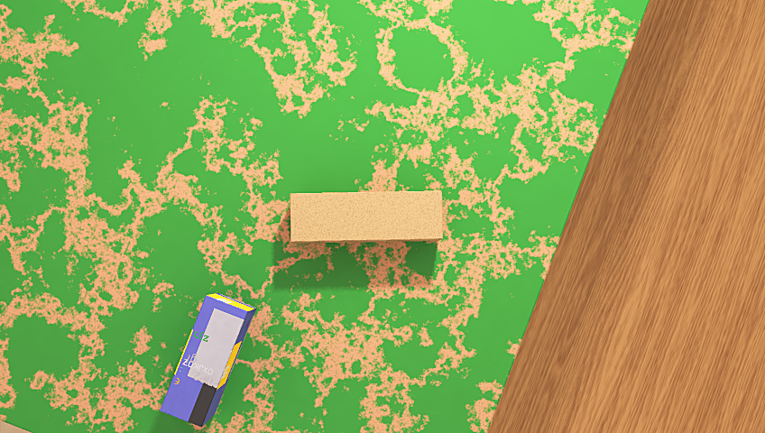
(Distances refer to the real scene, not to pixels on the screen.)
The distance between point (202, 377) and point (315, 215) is 19cm.
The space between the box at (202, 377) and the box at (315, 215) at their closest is 8cm.
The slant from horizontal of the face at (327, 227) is 0 degrees.
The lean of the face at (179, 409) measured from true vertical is 90 degrees.
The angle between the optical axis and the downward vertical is 4 degrees.
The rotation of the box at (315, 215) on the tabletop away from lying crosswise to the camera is 1 degree.
